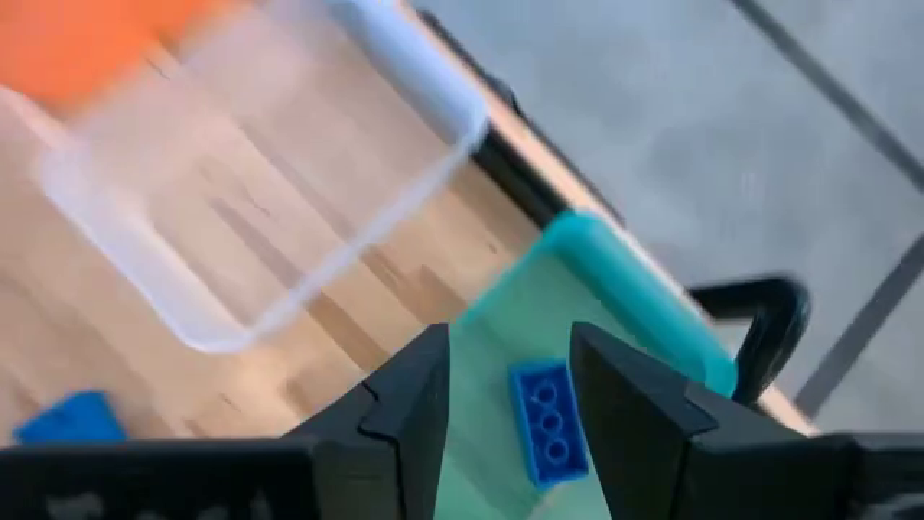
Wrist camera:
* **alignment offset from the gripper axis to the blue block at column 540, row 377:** 28 mm right, then 97 mm down
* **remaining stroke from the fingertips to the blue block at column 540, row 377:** 125 mm
